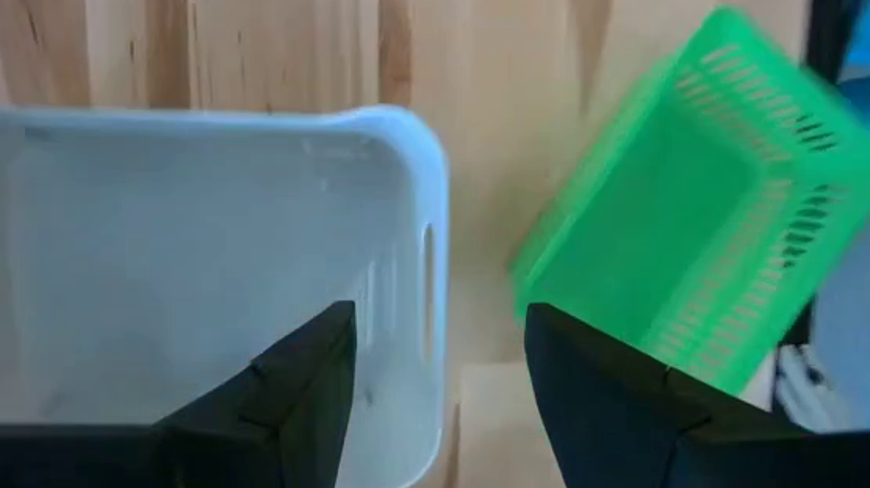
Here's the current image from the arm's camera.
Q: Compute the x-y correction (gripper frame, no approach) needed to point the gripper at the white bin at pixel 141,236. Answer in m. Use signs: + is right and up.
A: (-0.136, -0.026)
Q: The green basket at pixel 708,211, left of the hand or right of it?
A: right
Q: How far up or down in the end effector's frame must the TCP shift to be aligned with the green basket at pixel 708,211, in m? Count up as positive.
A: -0.023
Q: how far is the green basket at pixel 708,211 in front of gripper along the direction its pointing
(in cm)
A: 16.3
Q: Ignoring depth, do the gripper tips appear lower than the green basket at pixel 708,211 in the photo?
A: yes
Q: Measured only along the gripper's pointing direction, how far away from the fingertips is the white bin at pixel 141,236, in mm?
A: 130
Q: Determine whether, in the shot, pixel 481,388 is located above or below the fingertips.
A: below
